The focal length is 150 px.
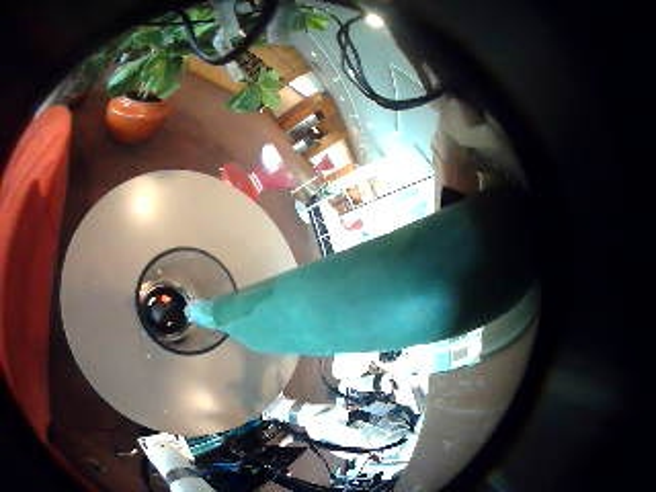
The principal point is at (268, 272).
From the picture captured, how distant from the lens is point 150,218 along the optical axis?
34.5 cm

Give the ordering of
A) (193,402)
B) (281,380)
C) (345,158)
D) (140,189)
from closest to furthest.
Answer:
(193,402) < (140,189) < (281,380) < (345,158)

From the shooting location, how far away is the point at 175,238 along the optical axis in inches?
15.26

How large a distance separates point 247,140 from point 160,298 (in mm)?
3623

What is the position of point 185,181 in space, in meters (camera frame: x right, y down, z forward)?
(-0.288, -0.324, 0.450)

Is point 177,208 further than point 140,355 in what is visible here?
Yes

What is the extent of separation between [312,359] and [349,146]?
687.3 centimetres

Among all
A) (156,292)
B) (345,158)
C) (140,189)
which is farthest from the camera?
(345,158)

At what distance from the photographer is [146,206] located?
0.340 metres

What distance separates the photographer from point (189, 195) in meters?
0.453

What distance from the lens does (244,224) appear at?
0.611m

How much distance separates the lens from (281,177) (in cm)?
126.9

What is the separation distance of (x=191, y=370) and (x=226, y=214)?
1.726 feet

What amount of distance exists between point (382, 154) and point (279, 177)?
559.4 centimetres

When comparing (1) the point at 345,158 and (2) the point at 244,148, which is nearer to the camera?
(2) the point at 244,148

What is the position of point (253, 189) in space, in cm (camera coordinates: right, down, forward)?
(-13.6, -81.1, 137.3)

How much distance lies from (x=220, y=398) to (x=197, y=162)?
6.913 ft

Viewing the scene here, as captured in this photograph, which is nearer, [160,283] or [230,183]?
[160,283]

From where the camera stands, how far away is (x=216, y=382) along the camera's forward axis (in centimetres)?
35.3

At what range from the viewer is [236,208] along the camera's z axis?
1.976ft

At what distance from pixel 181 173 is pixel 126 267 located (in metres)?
0.383

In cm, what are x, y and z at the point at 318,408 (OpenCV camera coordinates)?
(17.6, 46.6, 39.7)

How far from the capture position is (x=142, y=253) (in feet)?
1.030
